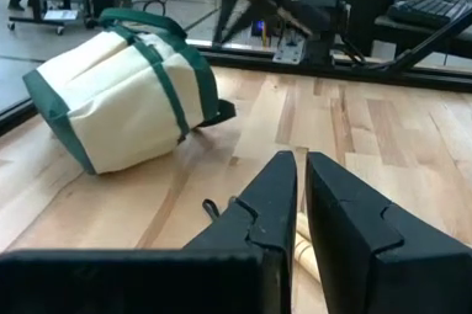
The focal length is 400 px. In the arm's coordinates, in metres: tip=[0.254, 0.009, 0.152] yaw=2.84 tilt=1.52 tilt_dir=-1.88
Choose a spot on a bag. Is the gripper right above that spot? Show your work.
Bag: pixel (122, 94)
Where the gripper would land: below the picture
Offset right in the picture ~ -0.138 m
Offset up in the picture ~ 0.253 m
Picture right, in the arm's axes = (cos(yaw), sin(yaw)) = (cos(2.84), sin(2.84)) = (-0.955, 0.297)
Picture up, in the arm's axes = (-sin(yaw), cos(yaw)) = (-0.297, -0.955)
Move = offset right * picture right + offset up * picture up = -0.138 * (-0.955, 0.297) + 0.253 * (-0.297, -0.955) = (0.057, -0.283) m
New position = tip + move = (0.254, 0.009) + (0.057, -0.283) = (0.311, -0.274) m
Distance to move = sqrt(0.057**2 + (-0.283)**2) = 0.289 m
Lined up (within 0.02 m)? 0.289 >= 0.02, so no
